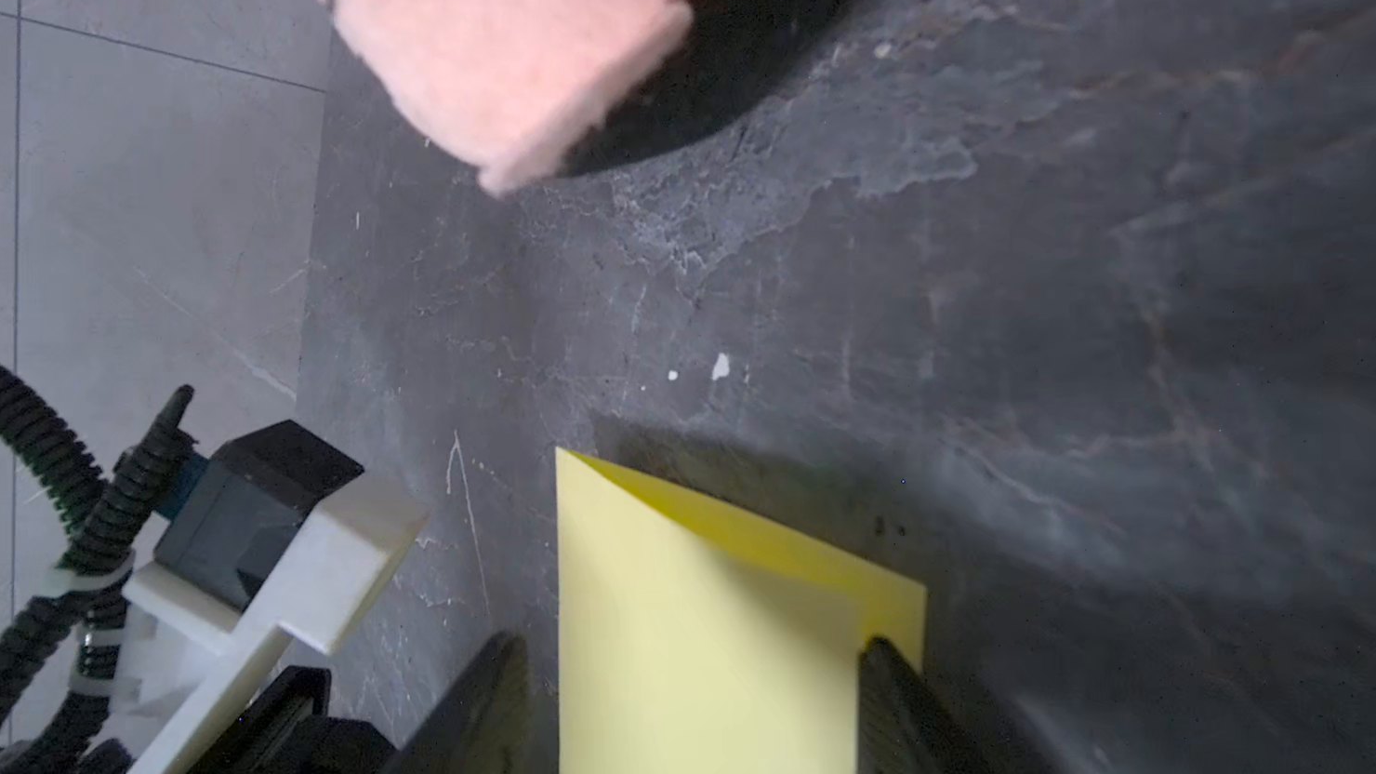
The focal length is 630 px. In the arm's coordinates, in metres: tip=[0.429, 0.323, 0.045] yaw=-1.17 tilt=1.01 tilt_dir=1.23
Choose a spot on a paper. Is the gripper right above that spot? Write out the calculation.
Paper: at (719, 617)
Spot straight below the gripper: (780, 628)
Error right in the picture ≈ -0.016 m
Error up in the picture ≈ -0.002 m
Picture right, in the arm's axes = (cos(yaw), sin(yaw)) = (cos(-1.17), sin(-1.17)) = (0.390, -0.921)
Picture up, in the arm's axes = (-sin(yaw), cos(yaw)) = (0.921, 0.390)
Move = error right * picture right + error up * picture up = -0.016 * (0.390, -0.921) + (-0.002) * (0.921, 0.390) = (-0.008, 0.014) m
Target = tip + move = (0.429, 0.323) + (-0.008, 0.014) = (0.421, 0.337) m
Distance to move = sqrt((-0.008)^2 + 0.014^2) = 0.016 m
Lined up (within 0.02 m)? 0.016 < 0.02, so yes
